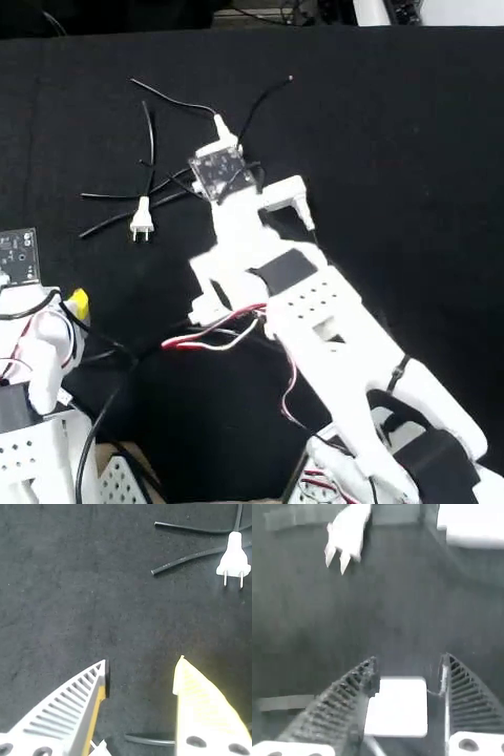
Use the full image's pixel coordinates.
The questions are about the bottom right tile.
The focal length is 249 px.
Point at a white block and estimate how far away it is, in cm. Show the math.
Location: (397, 713)
Edges: (395, 676), (395, 737)
Apparent size = 737 - 676 = 61 px
Physical size ≈ 4.1 cm
Distance = focal length * physical size / apparent size = 249 * 4.1 / 61 = 16.7 cm
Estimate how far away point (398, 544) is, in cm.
19.2
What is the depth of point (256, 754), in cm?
7.2
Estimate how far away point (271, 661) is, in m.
0.195
